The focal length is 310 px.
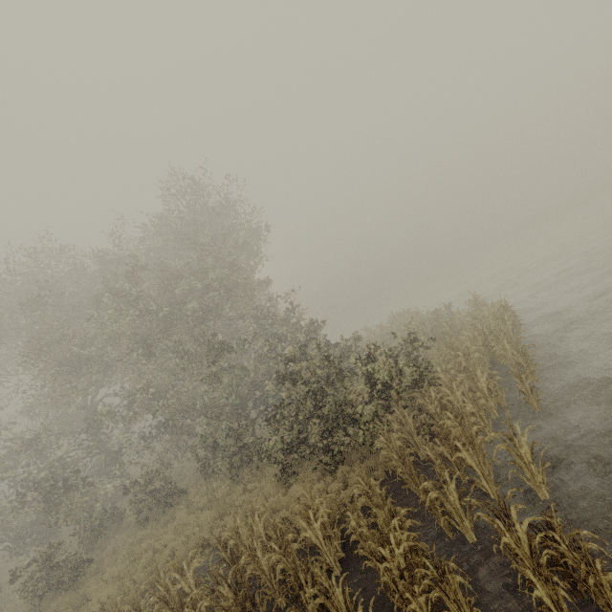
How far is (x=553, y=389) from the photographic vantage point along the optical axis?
31.6 feet

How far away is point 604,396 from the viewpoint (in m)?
8.29

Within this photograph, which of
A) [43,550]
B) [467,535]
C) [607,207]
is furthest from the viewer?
[607,207]

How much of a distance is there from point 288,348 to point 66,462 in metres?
13.1

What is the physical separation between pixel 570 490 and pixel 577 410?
2864 millimetres

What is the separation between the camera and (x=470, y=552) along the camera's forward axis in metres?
6.21

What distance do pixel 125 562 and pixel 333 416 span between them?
10566 mm

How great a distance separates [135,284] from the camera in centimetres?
1446

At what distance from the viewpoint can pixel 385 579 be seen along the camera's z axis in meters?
5.42

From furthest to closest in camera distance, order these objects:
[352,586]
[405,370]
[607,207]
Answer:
[607,207], [405,370], [352,586]

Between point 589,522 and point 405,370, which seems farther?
point 405,370

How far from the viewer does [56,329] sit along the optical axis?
610 inches

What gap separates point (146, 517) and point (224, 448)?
476 cm

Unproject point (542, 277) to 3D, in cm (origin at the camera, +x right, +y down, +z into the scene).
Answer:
(1650, -197, 2133)

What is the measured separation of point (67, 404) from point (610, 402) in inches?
875

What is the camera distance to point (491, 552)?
6008mm

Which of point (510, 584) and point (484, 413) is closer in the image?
point (510, 584)

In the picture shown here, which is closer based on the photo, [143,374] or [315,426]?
[315,426]

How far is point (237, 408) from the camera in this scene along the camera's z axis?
1730cm

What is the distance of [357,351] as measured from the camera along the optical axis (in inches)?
692
